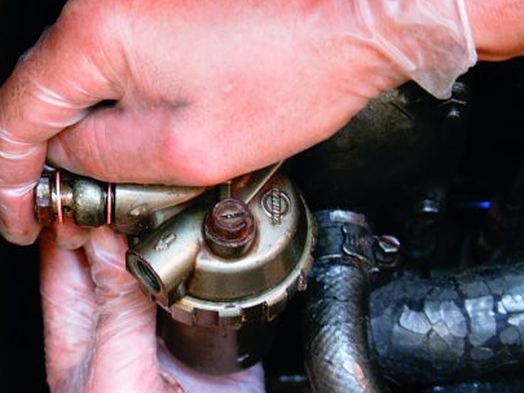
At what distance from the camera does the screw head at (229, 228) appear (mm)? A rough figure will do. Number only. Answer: 441
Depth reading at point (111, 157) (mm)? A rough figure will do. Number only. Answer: 451
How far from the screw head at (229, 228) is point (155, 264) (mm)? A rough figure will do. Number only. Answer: 32
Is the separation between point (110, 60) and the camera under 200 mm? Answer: no
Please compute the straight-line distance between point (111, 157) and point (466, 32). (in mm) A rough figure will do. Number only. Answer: 136
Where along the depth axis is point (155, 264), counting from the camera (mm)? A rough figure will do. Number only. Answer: 450
